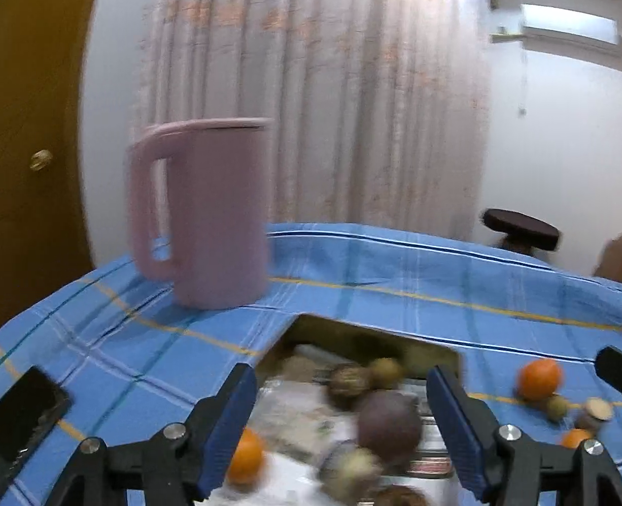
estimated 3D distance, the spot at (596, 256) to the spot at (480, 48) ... 1886 mm
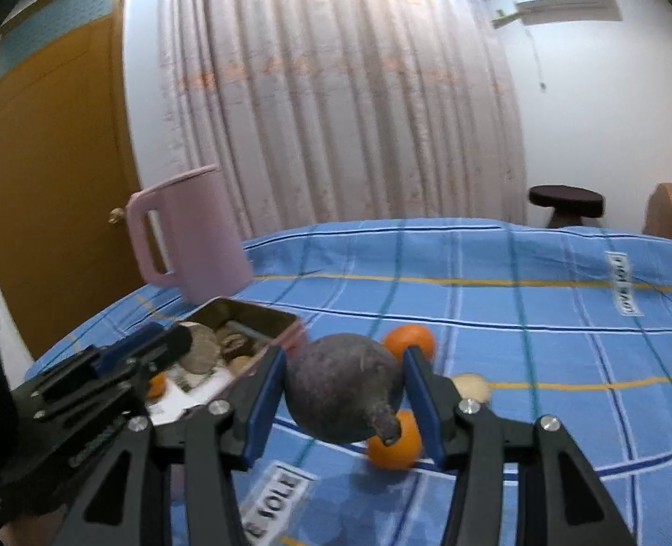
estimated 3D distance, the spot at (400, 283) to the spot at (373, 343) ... 260 mm
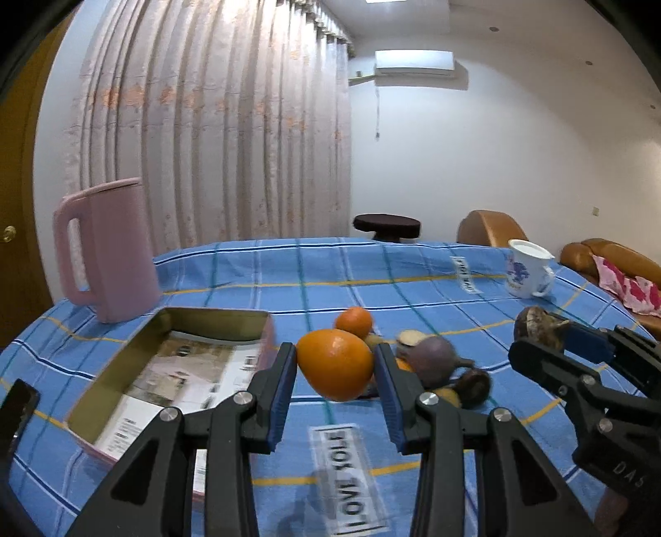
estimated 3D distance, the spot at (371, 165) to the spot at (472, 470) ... 2725 mm
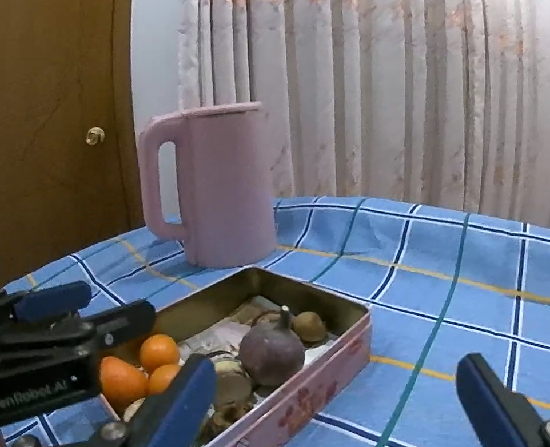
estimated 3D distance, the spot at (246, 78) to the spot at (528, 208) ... 1742 mm
